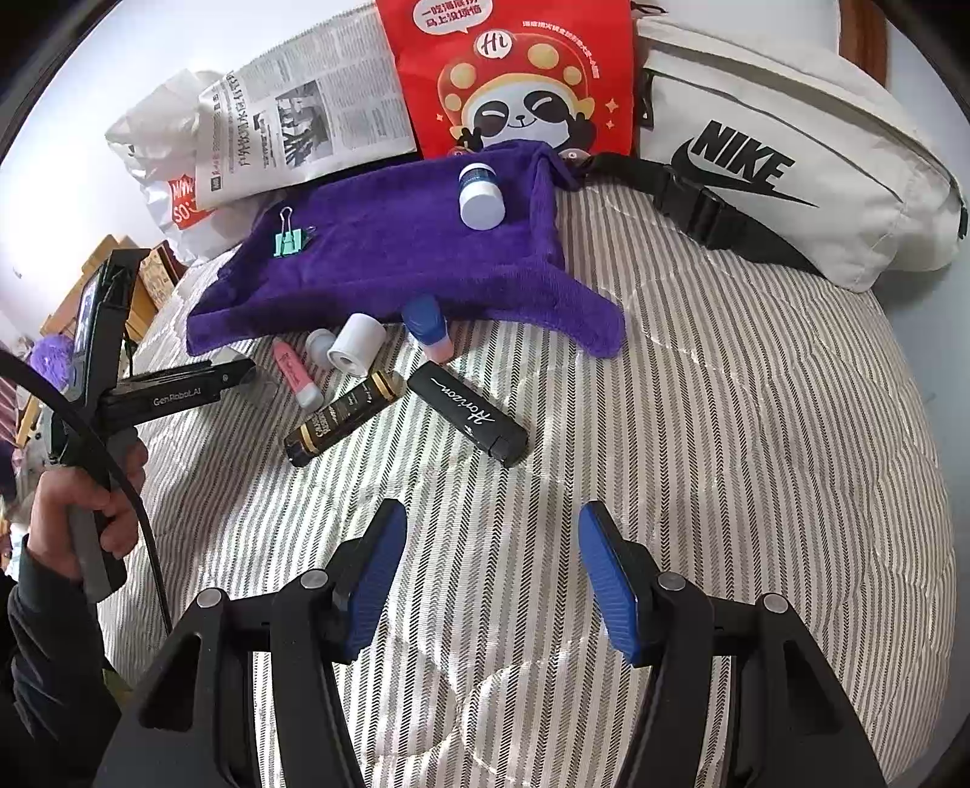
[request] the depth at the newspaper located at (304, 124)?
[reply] 29 cm
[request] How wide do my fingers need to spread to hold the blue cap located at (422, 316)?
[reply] 2 cm
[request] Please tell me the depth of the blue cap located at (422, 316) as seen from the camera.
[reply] 20 cm
